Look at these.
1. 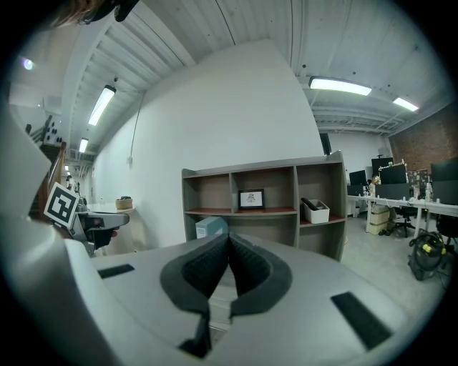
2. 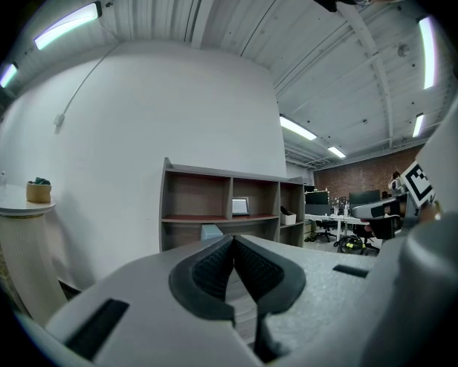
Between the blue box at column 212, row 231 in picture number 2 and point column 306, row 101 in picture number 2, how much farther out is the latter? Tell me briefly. Point column 306, row 101 in picture number 2 is 1097 millimetres farther back.
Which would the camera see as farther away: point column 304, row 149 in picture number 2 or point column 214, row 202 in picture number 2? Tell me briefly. That would be point column 304, row 149 in picture number 2.
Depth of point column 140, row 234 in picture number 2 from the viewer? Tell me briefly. It's about 468 millimetres away.
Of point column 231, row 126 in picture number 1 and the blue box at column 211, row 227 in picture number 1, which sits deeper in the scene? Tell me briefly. It's point column 231, row 126 in picture number 1.
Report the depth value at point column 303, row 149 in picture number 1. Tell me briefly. Depth: 545 millimetres.
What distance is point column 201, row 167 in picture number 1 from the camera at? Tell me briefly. Depth: 746 millimetres.
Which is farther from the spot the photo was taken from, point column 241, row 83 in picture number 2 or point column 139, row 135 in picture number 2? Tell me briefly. I think point column 241, row 83 in picture number 2.
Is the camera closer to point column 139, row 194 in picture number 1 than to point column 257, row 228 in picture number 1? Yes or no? no
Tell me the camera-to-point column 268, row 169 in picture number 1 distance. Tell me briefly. The depth is 483 millimetres.
